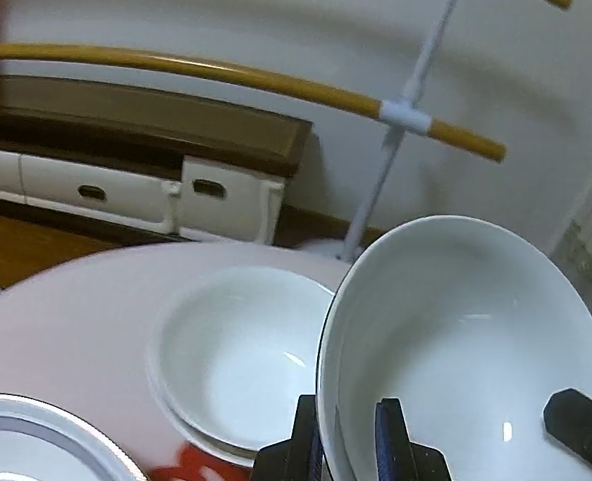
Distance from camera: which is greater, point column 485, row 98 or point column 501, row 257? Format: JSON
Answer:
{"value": "point column 485, row 98"}
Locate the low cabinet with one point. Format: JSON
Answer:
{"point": [119, 146]}
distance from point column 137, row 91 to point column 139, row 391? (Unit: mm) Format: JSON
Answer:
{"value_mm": 1298}
